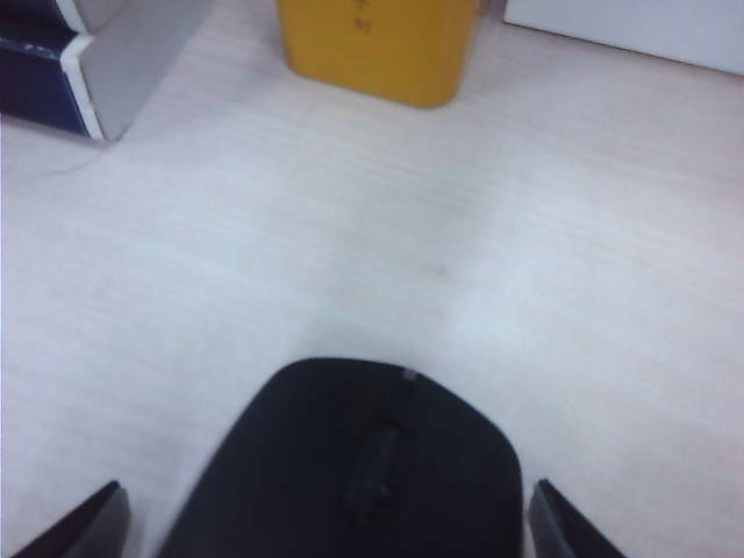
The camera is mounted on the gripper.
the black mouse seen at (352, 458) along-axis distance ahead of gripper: 6 millimeters
